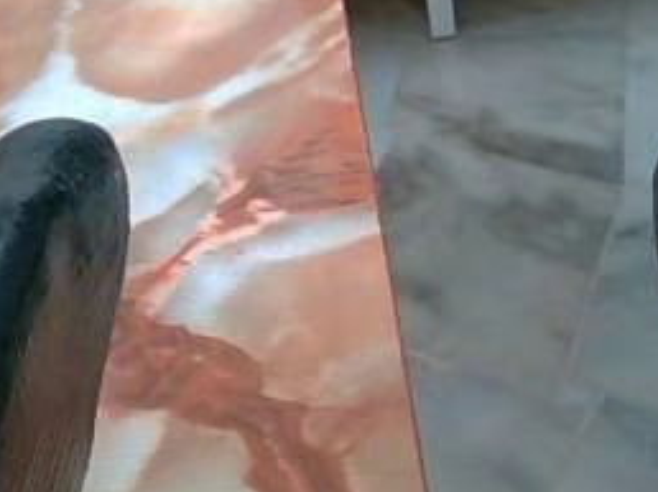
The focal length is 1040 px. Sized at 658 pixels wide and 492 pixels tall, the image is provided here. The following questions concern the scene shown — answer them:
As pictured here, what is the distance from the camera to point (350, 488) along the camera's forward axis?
134mm

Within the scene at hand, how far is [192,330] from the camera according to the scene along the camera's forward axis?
16.1cm

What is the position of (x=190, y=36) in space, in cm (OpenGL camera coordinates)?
(-3.4, 5.0, -23.7)

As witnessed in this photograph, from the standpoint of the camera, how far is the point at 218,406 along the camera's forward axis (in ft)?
0.486

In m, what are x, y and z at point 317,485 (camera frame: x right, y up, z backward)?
(-0.002, -0.031, -0.135)

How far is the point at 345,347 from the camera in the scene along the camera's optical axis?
6.03 inches

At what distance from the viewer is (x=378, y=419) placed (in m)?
0.142

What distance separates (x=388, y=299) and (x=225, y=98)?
0.074m

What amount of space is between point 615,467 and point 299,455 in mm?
964

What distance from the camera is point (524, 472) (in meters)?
1.056

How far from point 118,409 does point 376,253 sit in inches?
1.90

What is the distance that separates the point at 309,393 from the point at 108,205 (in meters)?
0.065

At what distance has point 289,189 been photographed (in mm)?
185

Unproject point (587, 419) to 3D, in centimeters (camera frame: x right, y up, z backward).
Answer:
(26.3, -17.8, -109.6)

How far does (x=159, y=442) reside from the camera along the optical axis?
145 millimetres

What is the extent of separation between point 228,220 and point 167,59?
0.065 m

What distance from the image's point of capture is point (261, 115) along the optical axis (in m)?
0.206
